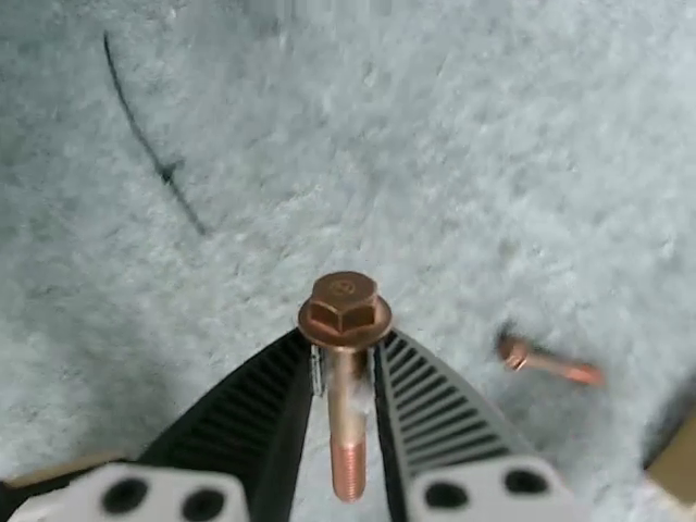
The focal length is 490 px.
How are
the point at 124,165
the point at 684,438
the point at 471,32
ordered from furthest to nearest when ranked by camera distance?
the point at 684,438
the point at 471,32
the point at 124,165

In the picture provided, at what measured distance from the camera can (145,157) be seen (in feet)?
0.81

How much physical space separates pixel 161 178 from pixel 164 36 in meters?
0.07

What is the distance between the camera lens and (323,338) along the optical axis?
4.47 inches

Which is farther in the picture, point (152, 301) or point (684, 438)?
point (684, 438)

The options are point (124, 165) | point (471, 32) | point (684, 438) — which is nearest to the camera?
point (124, 165)

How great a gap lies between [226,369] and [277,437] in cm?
18.2

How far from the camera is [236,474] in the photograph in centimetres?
8.1

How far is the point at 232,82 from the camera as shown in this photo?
252mm

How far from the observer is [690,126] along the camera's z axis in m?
0.31

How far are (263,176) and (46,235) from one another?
4.33 inches

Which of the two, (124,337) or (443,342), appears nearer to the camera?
(124,337)

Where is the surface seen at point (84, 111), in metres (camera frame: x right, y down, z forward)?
(-0.129, -0.073, 0.240)

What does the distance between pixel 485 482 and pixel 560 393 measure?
260 millimetres

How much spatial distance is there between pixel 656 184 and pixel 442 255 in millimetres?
146

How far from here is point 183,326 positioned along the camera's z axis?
0.26 meters

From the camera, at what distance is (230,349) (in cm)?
26.3

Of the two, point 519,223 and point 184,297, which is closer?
point 184,297

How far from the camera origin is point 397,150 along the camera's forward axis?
271 mm

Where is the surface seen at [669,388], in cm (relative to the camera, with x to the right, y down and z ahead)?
(20.9, 8.3, 31.9)

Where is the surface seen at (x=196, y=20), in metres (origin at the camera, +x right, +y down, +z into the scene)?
(-0.076, -0.120, 0.246)

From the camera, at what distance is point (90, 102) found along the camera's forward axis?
0.24 metres

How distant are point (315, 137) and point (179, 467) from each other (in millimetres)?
207
